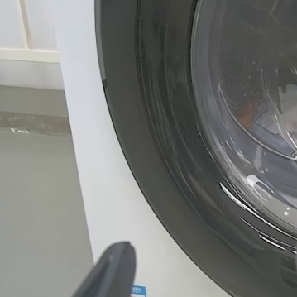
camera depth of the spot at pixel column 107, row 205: 0.489 m
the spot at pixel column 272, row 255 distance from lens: 0.416 m
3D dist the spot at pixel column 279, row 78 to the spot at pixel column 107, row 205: 0.245 m
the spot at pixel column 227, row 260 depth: 0.428 m
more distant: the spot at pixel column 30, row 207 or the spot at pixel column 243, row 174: the spot at pixel column 30, row 207
